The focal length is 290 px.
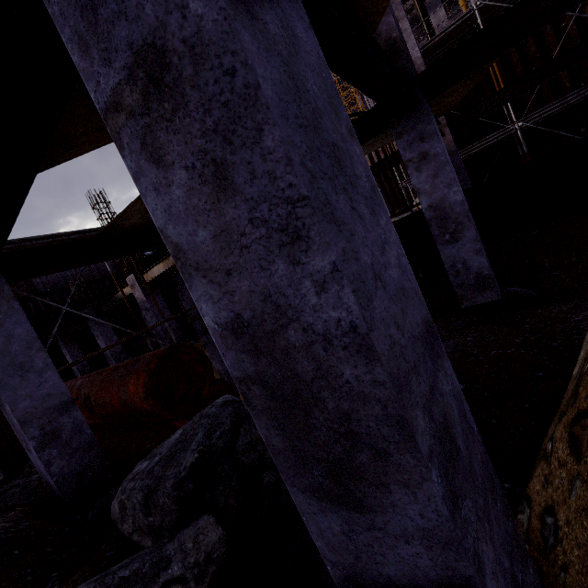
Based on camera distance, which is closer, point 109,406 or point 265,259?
point 265,259

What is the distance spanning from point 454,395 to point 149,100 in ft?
4.94

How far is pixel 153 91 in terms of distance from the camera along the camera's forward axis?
0.87m

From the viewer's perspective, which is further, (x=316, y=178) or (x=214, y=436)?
(x=214, y=436)

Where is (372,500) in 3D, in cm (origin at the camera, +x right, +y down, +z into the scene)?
(26, 67, 96)

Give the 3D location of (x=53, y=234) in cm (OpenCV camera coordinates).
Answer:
(-602, -149, 737)

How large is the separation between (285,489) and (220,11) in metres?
3.04

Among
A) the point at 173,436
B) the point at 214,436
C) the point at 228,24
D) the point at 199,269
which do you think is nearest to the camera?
the point at 228,24

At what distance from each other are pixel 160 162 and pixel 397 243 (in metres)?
0.91

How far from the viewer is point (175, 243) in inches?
40.9

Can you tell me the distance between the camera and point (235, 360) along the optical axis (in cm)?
108

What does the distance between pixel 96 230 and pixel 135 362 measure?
501 cm

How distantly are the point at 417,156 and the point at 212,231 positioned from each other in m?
5.03

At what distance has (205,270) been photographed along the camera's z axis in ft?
3.30

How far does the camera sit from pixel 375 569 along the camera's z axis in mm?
1064

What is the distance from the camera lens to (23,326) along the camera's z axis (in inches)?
159

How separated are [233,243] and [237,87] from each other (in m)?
0.40

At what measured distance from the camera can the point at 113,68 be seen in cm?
92

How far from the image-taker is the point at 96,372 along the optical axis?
7098mm

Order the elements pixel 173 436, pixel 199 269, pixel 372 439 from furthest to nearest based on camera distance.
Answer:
pixel 173 436
pixel 199 269
pixel 372 439

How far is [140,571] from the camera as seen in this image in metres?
1.99

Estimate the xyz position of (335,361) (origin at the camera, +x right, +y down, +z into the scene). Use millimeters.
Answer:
(121, 195, 849)
